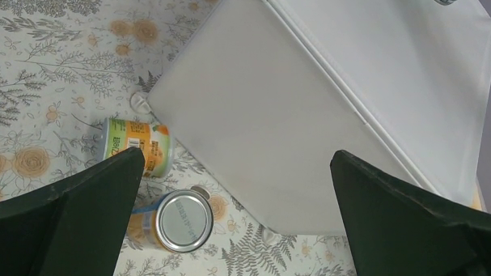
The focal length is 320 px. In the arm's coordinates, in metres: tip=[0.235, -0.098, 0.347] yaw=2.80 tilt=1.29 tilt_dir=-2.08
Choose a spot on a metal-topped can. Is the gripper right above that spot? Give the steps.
Metal-topped can: pixel (175, 224)
Spot straight below the gripper: (110, 206)
Offset right in the image ≈ 0.045 m
Offset up in the image ≈ -0.025 m
Image right, in the arm's axes = (cos(yaw), sin(yaw)) = (cos(2.80), sin(2.80)) = (-0.942, 0.335)
Image up, in the arm's axes = (-sin(yaw), cos(yaw)) = (-0.335, -0.942)
Move = offset right × image right + offset up × image up = 0.045 × (-0.942, 0.335) + (-0.025) × (-0.335, -0.942) = (-0.034, 0.039) m
New position = tip + move = (0.235, -0.098) + (-0.034, 0.039) = (0.201, -0.059) m
Length of the move = √((-0.034)² + 0.039²) = 0.052 m
Lined up (within 0.02 m)? 0.052 ≥ 0.02, so no
